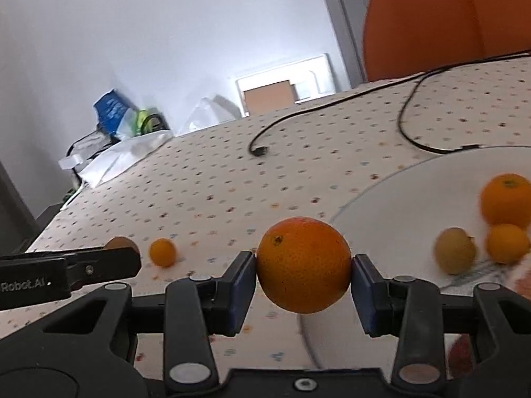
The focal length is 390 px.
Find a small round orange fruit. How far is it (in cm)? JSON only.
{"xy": [301, 255], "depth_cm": 12.4}
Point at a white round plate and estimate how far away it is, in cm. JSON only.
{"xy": [394, 222], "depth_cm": 24.8}
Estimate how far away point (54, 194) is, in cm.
234.4
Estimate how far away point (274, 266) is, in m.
0.126
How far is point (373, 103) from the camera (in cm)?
50.3
